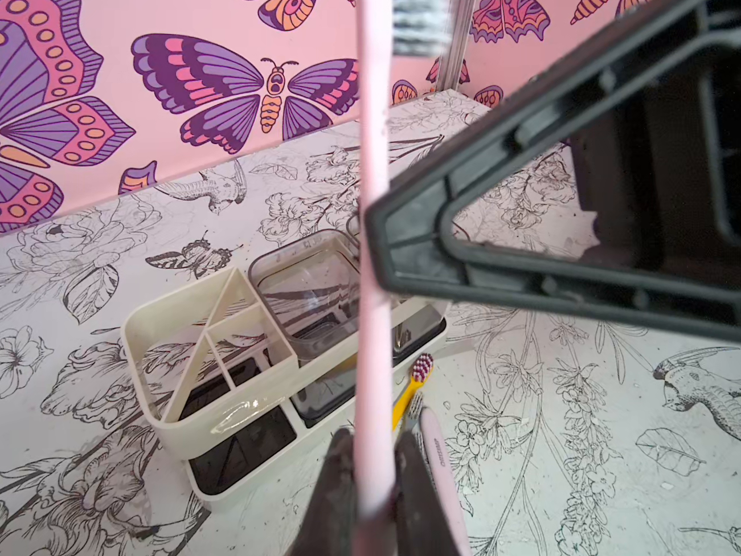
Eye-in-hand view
Where does the white toothbrush holder located at (155, 326) sit, left or right, with respect to the gripper?
left
In the approach direction, what's the distance between the fingertips and the white toothbrush holder located at (155, 326)?
11.8 cm
